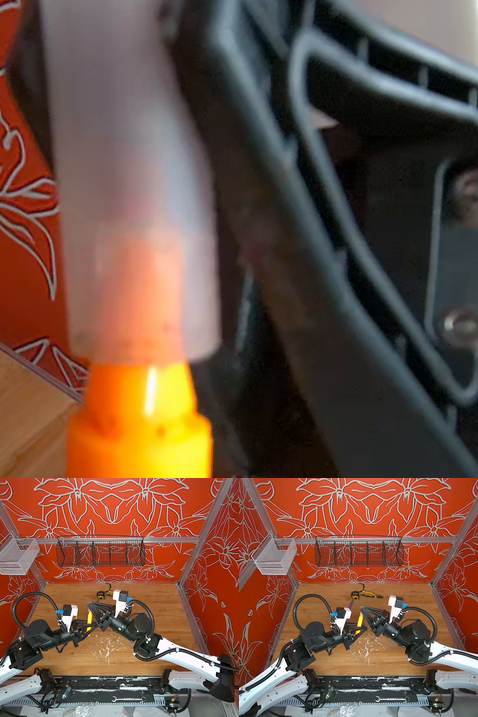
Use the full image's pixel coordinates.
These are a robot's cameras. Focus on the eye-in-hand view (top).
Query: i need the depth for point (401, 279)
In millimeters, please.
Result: 94 mm
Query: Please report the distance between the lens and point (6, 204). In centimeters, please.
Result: 79 cm
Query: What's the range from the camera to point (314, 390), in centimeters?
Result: 8 cm
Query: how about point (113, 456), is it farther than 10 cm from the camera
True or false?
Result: False
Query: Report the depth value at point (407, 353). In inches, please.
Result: 3 in
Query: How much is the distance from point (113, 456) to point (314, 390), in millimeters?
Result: 32 mm
